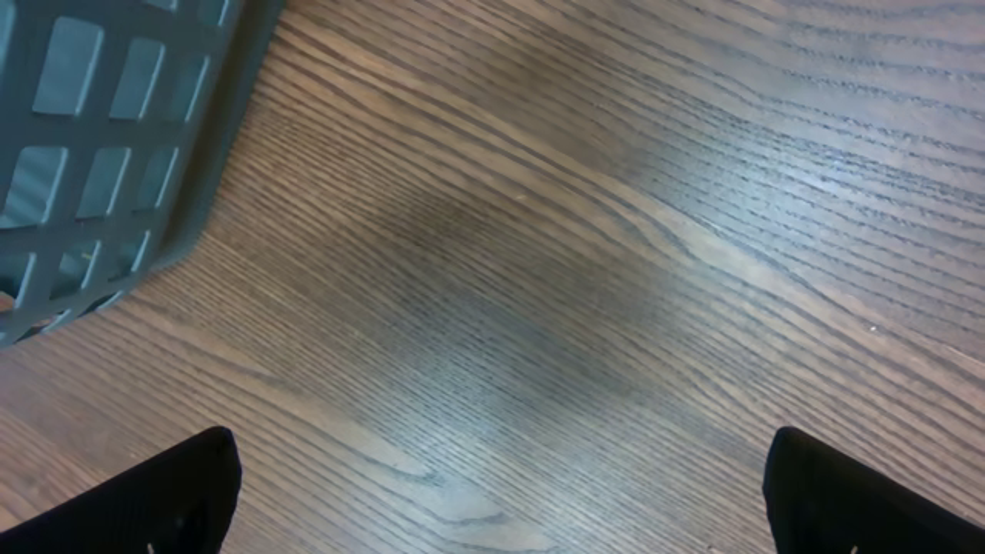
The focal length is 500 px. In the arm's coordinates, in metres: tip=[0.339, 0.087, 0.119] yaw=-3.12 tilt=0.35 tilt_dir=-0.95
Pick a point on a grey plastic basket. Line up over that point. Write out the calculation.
Grey plastic basket: at (120, 176)
Where the gripper would land: (551, 307)
Error right in the image ~ -0.146 m
Error up in the image ~ 0.054 m
Image right, in the arm's axes = (cos(yaw), sin(yaw)) = (cos(-3.12), sin(-3.12)) = (-1.000, -0.022)
Image up, in the arm's axes = (-sin(yaw), cos(yaw)) = (0.022, -1.000)
Move = error right * image right + error up * image up = -0.146 * (-1.000, -0.022) + 0.054 * (0.022, -1.000) = (0.147, -0.051) m
Target = tip + move = (0.339, 0.087) + (0.147, -0.051) = (0.486, 0.036) m
Distance to move = sqrt(0.147**2 + (-0.051)**2) = 0.156 m
Lined up already (within 0.02 m)? 0.156 >= 0.02, so no
